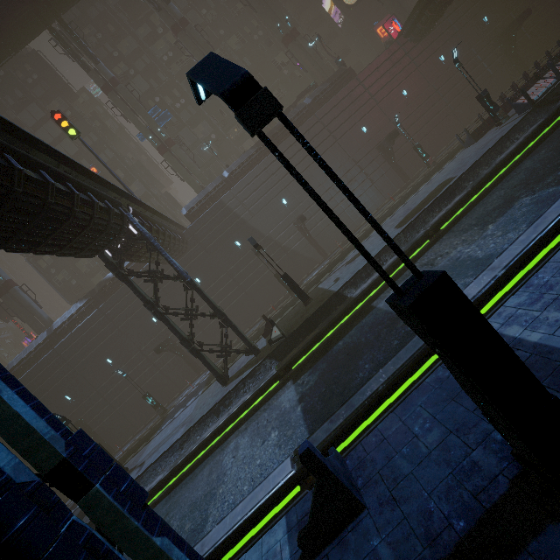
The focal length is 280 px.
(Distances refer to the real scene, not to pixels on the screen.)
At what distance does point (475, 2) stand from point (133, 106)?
39.5m

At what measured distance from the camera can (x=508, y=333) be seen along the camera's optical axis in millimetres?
4750

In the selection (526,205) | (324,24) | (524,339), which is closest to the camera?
(524,339)

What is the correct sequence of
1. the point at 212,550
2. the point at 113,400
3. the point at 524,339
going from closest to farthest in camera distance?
the point at 524,339, the point at 212,550, the point at 113,400

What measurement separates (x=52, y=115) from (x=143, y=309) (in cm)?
1728

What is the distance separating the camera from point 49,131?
36.9 meters

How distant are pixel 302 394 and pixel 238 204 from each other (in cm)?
2251

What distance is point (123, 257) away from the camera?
18.3 meters

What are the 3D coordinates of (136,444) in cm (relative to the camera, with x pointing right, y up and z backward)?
(-1176, -1347, -2288)

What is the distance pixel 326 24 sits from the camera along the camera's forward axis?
42.5 m

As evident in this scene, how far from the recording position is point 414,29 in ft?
95.1

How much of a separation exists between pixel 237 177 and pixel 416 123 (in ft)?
66.2

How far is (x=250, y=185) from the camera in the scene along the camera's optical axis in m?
29.2

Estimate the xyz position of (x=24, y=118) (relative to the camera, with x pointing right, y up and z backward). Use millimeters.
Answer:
(-33449, 21099, -36594)

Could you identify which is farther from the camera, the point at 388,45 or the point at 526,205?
the point at 388,45

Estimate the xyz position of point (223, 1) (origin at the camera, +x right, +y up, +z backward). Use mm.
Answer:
(-7937, 39190, -39375)

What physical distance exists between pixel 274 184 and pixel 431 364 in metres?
25.9

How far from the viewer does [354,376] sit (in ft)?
30.6

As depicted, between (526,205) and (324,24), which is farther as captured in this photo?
(324,24)

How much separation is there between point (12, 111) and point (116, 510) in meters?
52.6

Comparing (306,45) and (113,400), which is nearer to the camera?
(113,400)

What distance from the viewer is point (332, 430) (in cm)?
672

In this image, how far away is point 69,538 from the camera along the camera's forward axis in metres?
2.78
